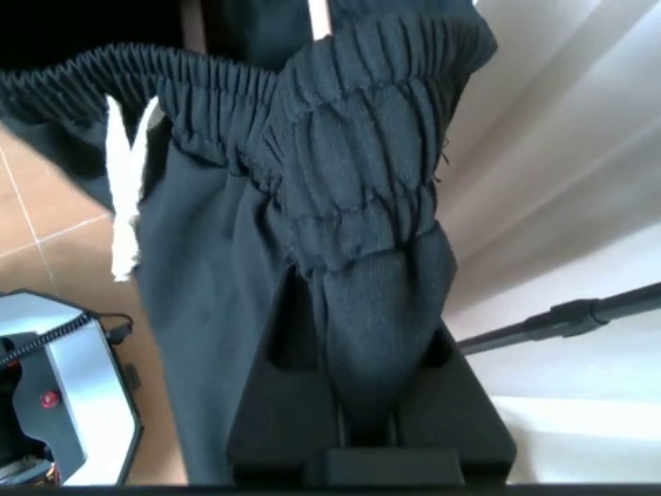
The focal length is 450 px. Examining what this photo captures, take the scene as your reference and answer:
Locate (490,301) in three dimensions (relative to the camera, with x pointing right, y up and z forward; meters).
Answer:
(0.349, -0.116, 0.987)

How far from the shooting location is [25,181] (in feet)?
3.720

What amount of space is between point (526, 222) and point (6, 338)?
978 mm

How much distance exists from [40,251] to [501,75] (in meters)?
1.113

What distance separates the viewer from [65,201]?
1143 mm

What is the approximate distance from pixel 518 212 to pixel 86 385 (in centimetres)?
85.2

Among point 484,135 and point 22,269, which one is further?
point 22,269

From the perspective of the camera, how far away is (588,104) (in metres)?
0.578

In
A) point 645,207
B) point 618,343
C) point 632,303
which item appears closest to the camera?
point 632,303

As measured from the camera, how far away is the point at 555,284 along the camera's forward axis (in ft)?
2.598

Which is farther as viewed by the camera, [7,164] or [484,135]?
[7,164]

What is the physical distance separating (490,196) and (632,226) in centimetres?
24.6

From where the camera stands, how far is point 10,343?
80.3 centimetres

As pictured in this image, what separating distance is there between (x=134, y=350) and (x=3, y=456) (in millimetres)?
354

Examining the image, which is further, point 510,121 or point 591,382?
point 591,382

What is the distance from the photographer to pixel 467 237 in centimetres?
94.4

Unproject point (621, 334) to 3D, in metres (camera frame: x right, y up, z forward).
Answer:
(0.468, -0.139, 0.733)

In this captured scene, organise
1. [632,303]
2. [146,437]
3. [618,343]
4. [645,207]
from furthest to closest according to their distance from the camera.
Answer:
[146,437] > [618,343] > [645,207] > [632,303]

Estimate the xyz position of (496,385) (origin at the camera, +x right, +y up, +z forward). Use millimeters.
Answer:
(417, -346, 1136)

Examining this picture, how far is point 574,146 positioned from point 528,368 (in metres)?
0.568

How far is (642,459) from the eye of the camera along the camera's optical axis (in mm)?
816

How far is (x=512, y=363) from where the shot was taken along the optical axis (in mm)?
1048

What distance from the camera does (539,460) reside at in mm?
1123
